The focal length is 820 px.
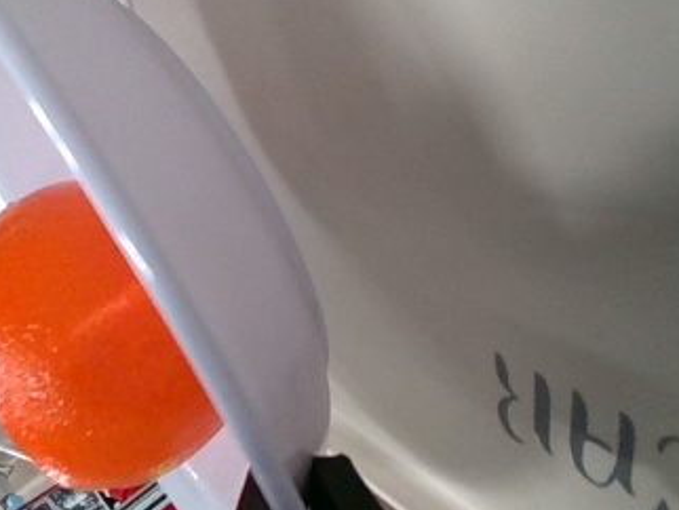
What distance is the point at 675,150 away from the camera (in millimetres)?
106

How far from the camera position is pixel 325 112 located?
18.0 cm

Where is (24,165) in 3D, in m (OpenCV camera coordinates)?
(-0.089, -0.026, 0.231)

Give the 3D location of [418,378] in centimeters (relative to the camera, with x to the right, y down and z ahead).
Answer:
(2.1, 3.3, 22.2)

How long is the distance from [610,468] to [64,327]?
4.47 inches

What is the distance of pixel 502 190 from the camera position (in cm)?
14.4

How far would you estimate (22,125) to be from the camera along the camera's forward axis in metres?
0.222

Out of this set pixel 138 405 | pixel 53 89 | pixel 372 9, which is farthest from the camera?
pixel 138 405

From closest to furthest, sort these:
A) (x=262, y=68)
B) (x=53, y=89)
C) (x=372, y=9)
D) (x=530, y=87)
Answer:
(x=53, y=89), (x=530, y=87), (x=372, y=9), (x=262, y=68)

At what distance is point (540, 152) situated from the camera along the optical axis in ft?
0.425

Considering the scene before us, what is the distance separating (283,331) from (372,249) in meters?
0.073

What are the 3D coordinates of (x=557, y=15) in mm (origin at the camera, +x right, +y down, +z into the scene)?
(30, -33, 110)

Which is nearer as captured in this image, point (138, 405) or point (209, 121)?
point (209, 121)

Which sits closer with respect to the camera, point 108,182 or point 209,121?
point 108,182

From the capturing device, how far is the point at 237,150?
0.452 ft

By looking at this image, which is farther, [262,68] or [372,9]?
[262,68]

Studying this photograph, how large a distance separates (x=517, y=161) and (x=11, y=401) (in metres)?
0.112

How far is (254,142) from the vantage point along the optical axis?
22.2cm

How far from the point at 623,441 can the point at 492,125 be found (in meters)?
0.068

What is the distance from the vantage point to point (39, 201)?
0.597 feet

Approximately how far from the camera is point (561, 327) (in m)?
0.153

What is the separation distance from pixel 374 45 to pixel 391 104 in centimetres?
1.2

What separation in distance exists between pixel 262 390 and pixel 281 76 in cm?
9.0
